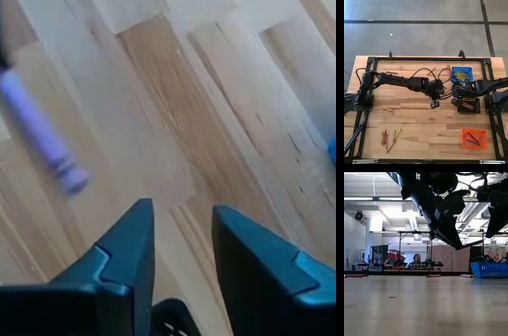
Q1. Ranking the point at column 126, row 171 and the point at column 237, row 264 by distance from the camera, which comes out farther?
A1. the point at column 126, row 171

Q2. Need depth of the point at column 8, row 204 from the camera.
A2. It's roughly 9 in from the lens.

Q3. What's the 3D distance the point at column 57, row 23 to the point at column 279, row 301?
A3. Somewhere around 9 in.

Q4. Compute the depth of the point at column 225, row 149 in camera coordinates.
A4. Maybe 10 in.

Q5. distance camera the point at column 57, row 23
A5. Close to 9 in.

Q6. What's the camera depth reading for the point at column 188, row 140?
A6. It's roughly 10 in from the lens.

